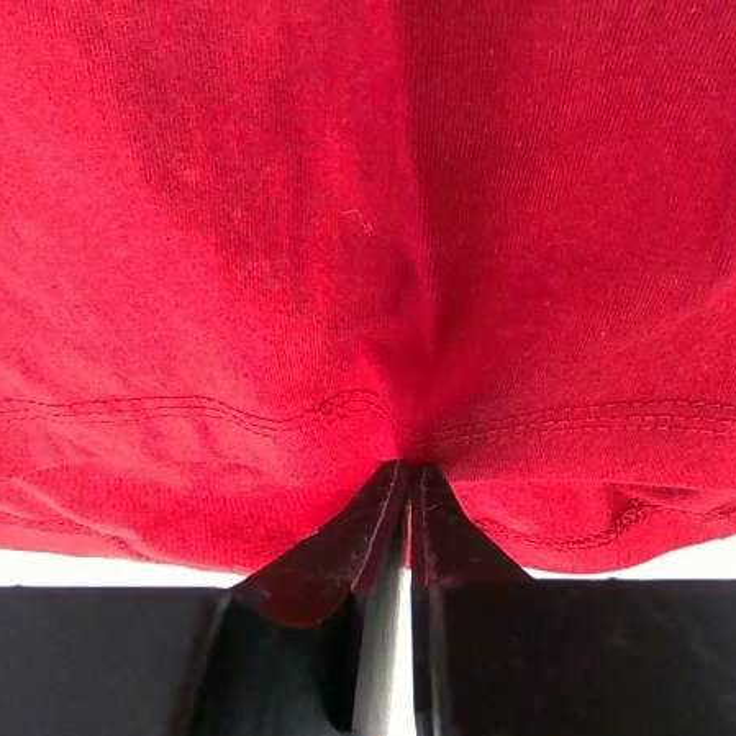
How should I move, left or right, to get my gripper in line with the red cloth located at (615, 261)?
Right, I think.

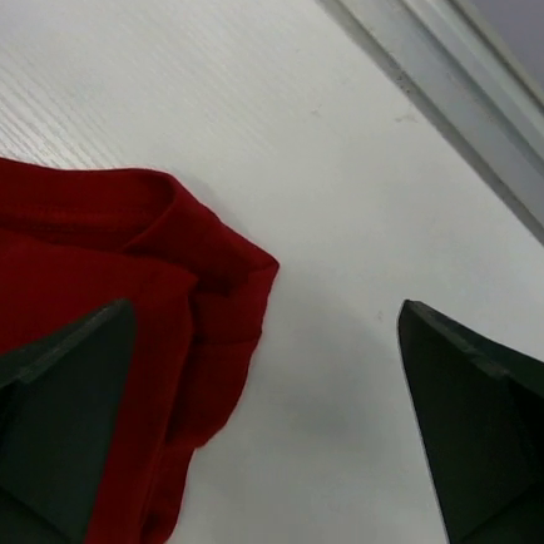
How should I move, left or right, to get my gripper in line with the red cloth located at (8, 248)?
Left, I think.

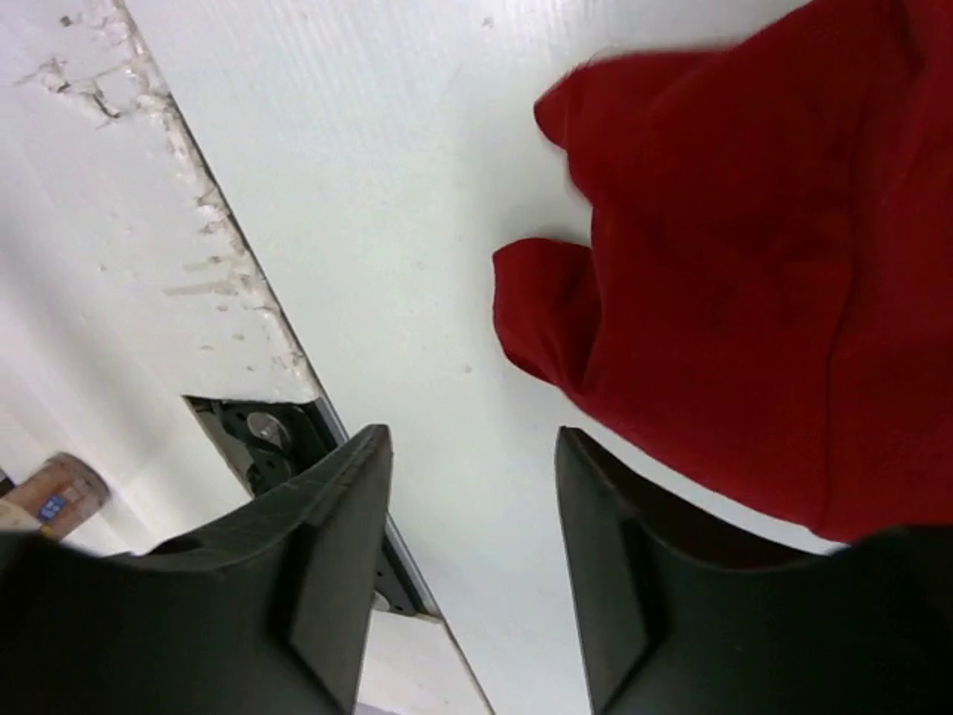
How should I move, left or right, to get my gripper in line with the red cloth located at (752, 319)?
Right, I think.

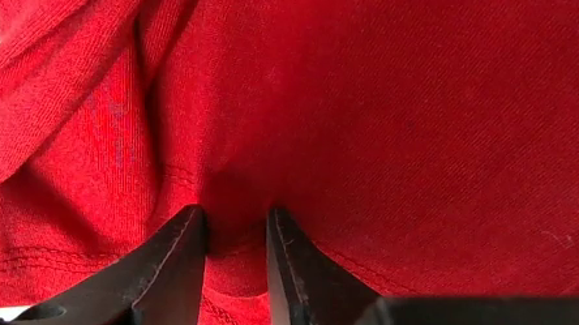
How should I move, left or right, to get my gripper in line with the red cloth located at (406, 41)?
Right, I think.

